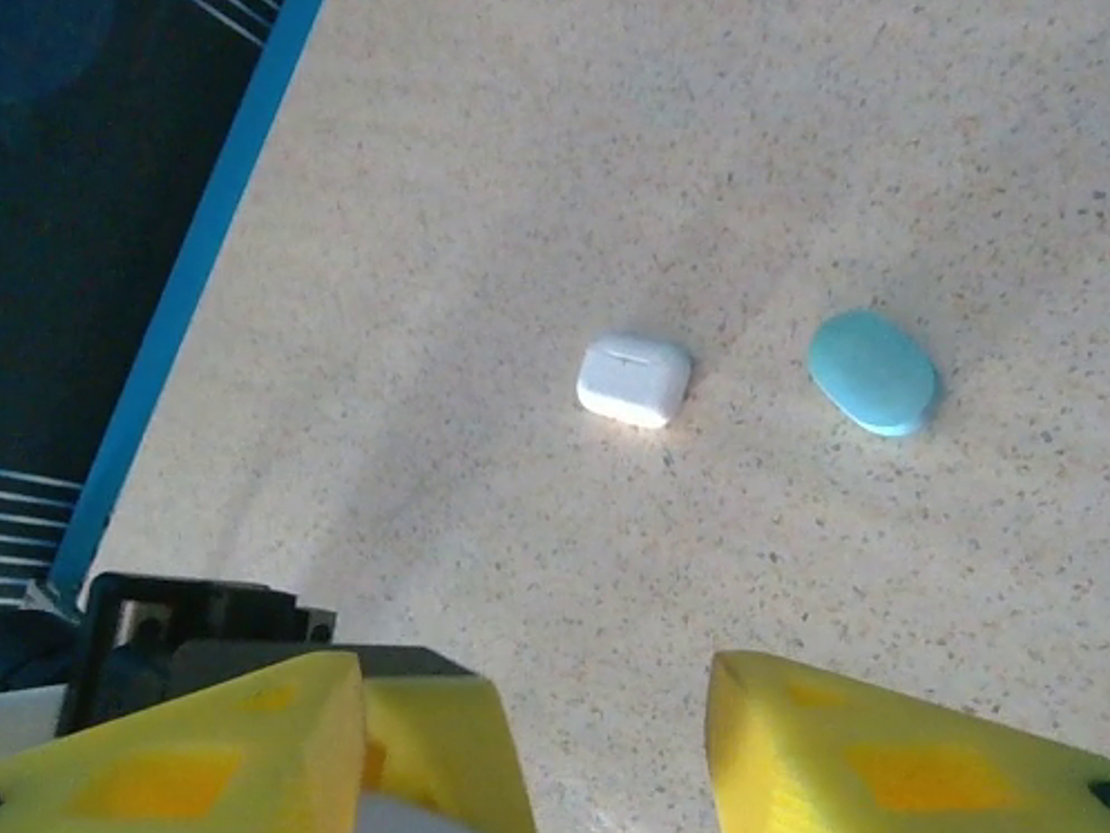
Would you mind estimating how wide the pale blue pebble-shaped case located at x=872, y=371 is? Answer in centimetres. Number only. 4
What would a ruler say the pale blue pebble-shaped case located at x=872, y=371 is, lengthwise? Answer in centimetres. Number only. 6
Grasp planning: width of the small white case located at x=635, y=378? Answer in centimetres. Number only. 6
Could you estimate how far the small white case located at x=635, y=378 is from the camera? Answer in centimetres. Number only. 45
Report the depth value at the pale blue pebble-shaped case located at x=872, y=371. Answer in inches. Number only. 15
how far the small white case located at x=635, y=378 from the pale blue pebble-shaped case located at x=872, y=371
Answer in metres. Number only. 0.12
